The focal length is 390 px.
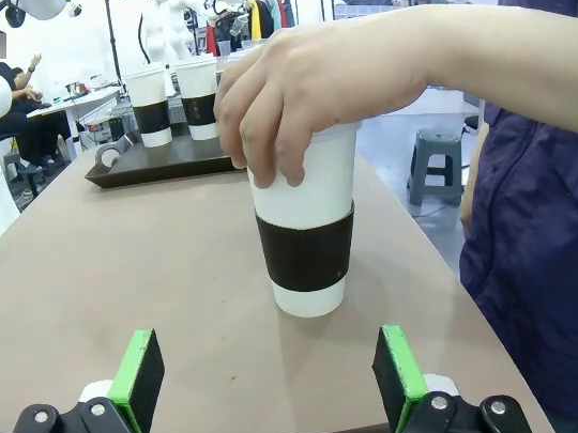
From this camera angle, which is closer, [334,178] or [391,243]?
[334,178]

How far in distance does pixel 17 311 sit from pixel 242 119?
0.322 m

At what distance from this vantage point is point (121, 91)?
7.732 ft

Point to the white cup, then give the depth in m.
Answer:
[304,240], 0.269 m

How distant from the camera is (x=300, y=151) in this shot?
0.218 meters

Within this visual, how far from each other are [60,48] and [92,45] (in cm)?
22.9

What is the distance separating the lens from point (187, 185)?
1.909 feet

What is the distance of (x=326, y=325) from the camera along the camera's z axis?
0.989 feet

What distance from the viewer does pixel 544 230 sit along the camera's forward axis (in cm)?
30.8

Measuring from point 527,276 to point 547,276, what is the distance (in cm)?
2.4

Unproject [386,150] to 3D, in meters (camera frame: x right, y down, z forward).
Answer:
(0.836, -0.567, 3.209)

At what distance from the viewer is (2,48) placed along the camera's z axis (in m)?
2.272

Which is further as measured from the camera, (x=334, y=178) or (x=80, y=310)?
(x=80, y=310)

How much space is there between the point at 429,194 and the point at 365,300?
209.5 centimetres

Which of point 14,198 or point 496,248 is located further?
point 14,198

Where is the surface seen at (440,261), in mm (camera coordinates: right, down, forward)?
(151, 44, 364)

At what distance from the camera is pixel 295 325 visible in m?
0.304

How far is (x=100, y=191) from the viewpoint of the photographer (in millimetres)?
599
